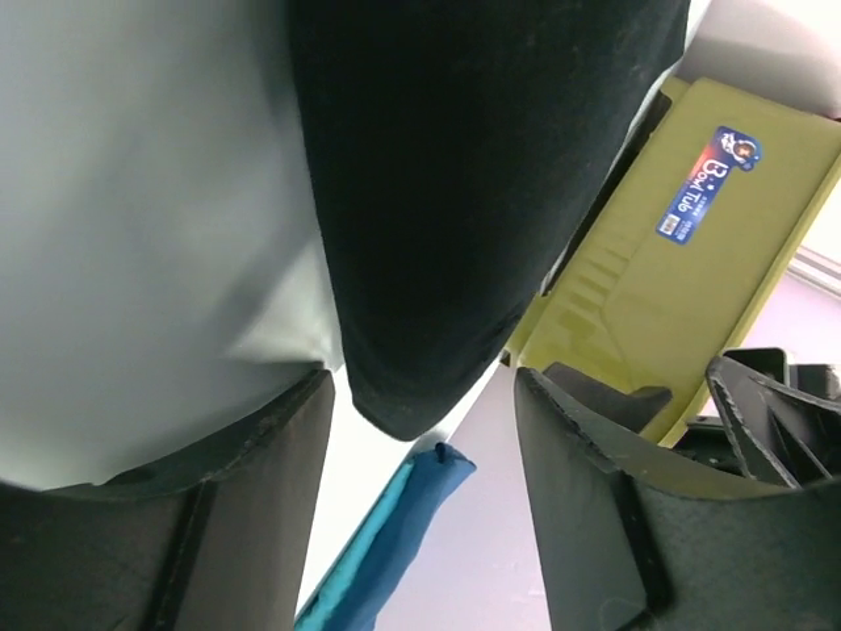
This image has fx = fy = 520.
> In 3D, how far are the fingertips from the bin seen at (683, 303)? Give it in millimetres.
about 363 millimetres
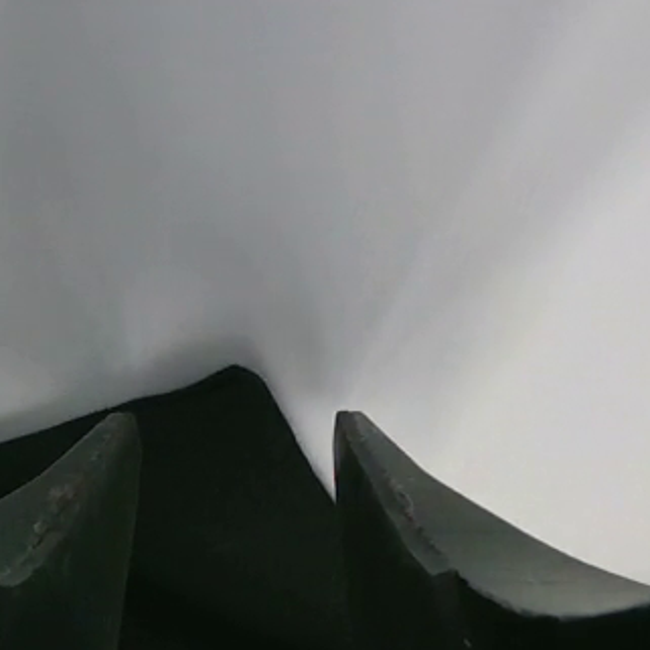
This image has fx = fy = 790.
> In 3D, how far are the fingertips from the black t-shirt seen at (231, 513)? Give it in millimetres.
about 24 millimetres
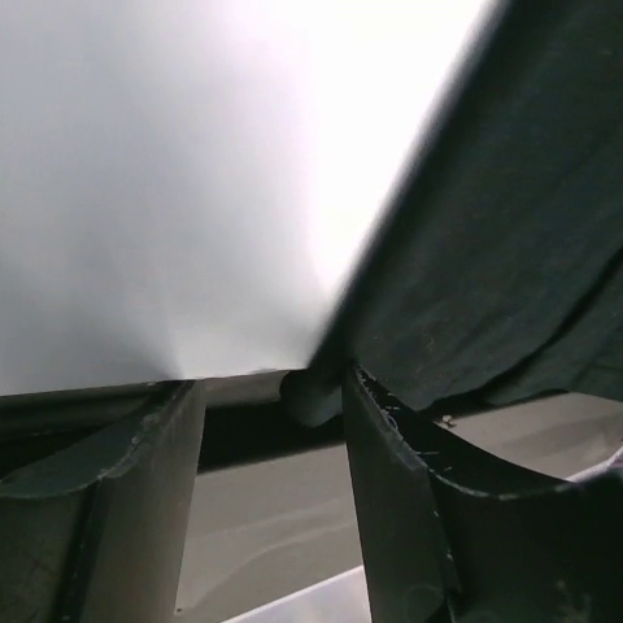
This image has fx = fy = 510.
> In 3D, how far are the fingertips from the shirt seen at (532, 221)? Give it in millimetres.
about 87 millimetres
